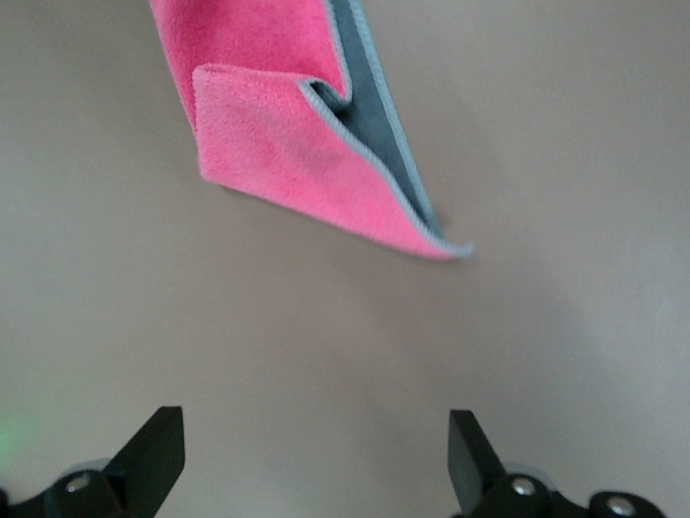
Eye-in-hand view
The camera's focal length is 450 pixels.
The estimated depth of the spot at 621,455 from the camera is 12 inches.
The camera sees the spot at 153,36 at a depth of 11 inches.
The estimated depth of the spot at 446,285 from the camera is 12 inches.
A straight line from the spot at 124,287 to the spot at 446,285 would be 10 inches long.
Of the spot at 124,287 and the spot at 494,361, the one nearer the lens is the spot at 494,361.
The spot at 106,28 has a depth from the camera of 12 inches.
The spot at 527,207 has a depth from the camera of 10 inches.
